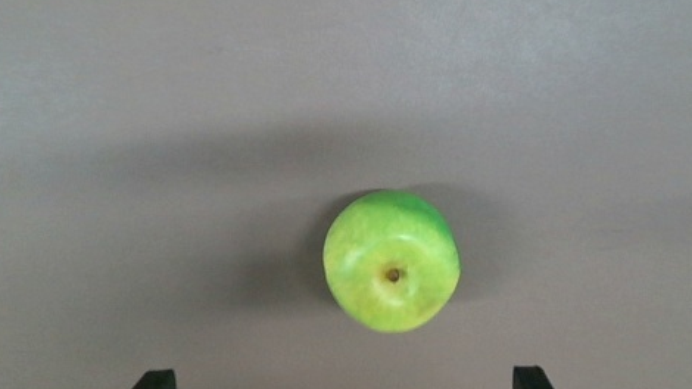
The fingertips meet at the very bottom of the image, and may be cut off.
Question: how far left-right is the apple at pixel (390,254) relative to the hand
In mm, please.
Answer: 16 right

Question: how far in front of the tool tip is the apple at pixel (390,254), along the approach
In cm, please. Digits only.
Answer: 15.6

